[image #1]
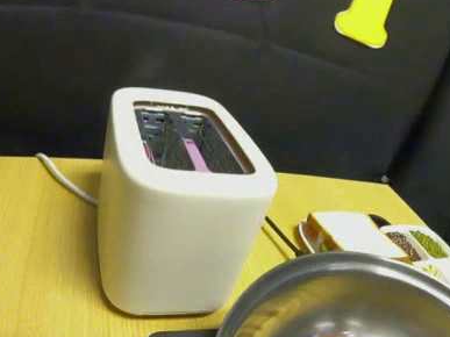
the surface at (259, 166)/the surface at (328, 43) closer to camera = surface at (259, 166)
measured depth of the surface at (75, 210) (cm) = 44.3
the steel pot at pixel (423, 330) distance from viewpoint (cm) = 26.5
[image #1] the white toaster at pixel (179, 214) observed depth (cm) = 26.3
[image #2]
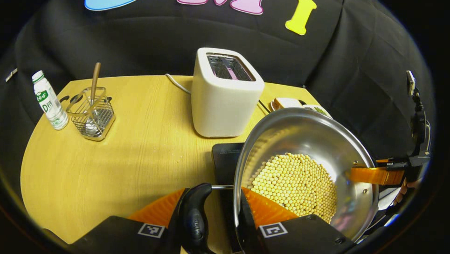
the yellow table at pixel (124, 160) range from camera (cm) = 26.5
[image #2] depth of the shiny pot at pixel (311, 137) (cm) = 22.2
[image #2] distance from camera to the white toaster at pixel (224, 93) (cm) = 25.8
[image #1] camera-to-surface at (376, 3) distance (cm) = 67.3
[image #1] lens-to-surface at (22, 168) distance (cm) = 49.4
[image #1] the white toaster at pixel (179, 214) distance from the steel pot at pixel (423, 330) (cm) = 23.9
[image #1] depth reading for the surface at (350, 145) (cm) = 88.4
